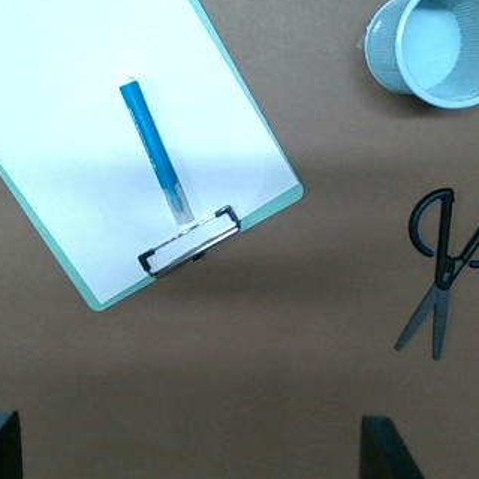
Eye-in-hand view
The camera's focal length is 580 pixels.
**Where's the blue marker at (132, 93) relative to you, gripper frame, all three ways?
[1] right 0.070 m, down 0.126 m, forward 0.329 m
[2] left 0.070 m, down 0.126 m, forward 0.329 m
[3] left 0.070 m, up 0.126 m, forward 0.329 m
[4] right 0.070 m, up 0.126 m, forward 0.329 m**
[3]

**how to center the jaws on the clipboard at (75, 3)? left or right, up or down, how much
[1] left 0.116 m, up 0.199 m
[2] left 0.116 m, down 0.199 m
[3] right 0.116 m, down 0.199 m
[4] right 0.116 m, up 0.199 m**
[1]

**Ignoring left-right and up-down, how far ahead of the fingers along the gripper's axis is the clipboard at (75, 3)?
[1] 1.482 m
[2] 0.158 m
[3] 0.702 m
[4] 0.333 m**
[4]

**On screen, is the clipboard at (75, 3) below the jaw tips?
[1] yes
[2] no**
[2]

